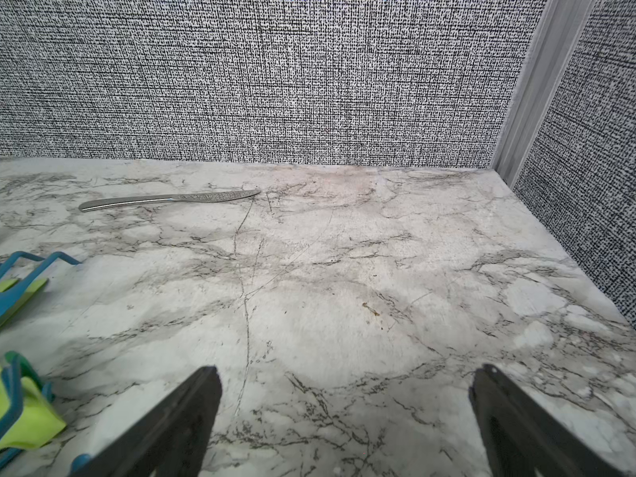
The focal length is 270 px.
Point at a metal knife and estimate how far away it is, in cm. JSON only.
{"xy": [169, 198], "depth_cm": 37.7}
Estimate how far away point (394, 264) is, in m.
0.29
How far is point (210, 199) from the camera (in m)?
0.38
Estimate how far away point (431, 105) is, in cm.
43.7
